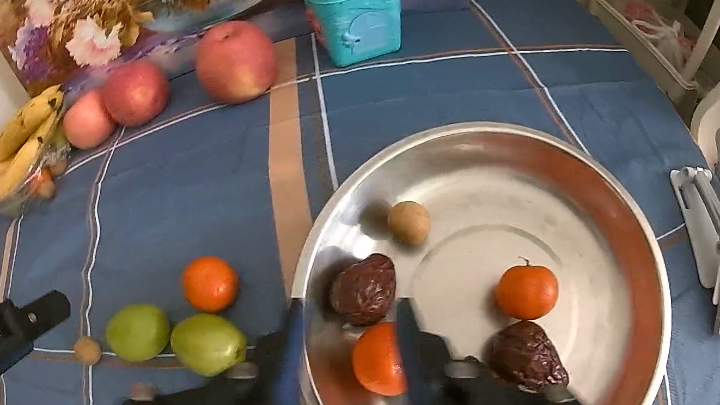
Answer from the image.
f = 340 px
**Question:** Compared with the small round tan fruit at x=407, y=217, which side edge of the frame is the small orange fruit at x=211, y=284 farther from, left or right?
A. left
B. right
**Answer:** B

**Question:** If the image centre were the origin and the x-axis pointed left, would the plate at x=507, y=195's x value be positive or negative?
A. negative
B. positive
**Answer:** A

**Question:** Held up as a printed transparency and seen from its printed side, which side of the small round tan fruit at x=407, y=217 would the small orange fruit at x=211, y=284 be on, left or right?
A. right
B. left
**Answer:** B

